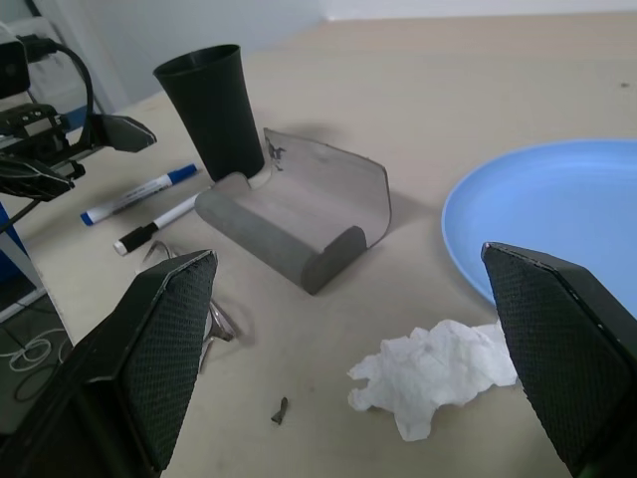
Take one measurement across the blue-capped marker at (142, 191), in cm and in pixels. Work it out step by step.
Real size ≈ 13.2 cm
Endpoints: (82, 221), (196, 166)
Size in pixels = sqrt((196 - 82)^2 + (221 - 166)^2) = 127 px
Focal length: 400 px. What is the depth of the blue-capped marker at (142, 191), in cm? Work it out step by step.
Distance from the camera = focal length * real size / size in pixels = 400 * 13.2 / 127 = 41.6 cm
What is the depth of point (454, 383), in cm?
18.2
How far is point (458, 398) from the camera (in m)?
0.178
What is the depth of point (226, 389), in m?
0.221
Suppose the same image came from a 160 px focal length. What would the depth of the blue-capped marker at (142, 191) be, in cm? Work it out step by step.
Distance from the camera = focal length * real size / size in pixels = 160 * 13.2 / 127 = 16.6 cm
